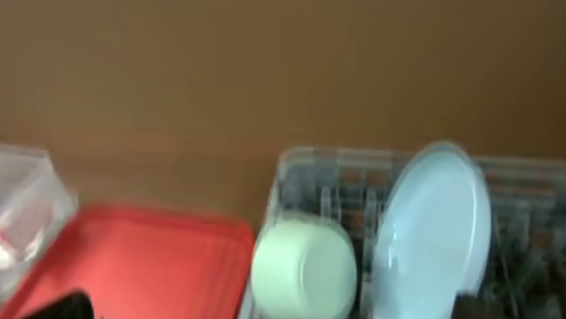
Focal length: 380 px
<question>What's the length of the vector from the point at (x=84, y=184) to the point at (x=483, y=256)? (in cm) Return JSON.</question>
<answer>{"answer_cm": 59.6}</answer>
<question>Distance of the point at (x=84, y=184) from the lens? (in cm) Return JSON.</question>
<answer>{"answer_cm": 62.2}</answer>
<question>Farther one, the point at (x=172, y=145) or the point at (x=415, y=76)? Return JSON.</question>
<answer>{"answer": "point at (x=172, y=145)"}</answer>
